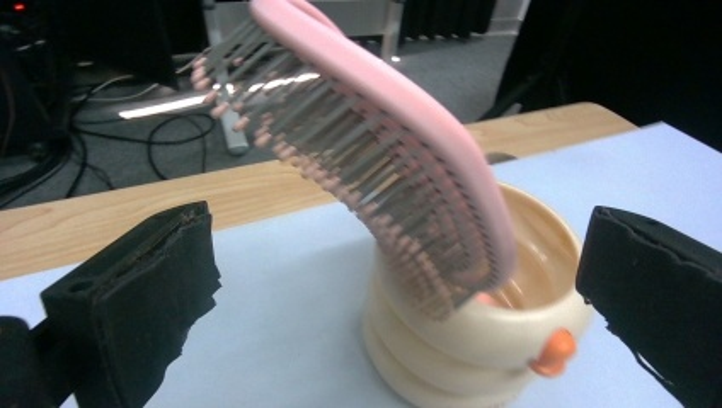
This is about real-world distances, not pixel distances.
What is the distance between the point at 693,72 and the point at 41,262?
116.8cm

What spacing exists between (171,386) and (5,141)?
1410 millimetres

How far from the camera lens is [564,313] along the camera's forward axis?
0.143 m

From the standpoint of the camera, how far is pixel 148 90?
158.3 cm

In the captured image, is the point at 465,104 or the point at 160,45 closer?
the point at 160,45

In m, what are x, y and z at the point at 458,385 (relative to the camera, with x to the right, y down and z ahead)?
(0.044, 0.082, 0.166)

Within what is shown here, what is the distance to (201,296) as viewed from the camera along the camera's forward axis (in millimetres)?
80

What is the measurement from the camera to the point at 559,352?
0.139 metres

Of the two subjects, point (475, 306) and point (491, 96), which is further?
point (491, 96)

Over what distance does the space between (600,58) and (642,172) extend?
0.868 m

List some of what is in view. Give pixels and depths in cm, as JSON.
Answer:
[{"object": "pink hairbrush", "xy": [383, 138], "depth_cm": 7.7}]

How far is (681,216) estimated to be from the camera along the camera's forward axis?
0.342 meters

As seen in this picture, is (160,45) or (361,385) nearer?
(361,385)

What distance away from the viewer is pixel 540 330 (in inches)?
5.46

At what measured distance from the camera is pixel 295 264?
0.874ft

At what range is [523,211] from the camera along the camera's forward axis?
19.4cm

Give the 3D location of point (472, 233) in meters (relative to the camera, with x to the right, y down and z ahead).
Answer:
(0.028, 0.007, 0.094)

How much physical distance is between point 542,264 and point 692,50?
96.7 cm
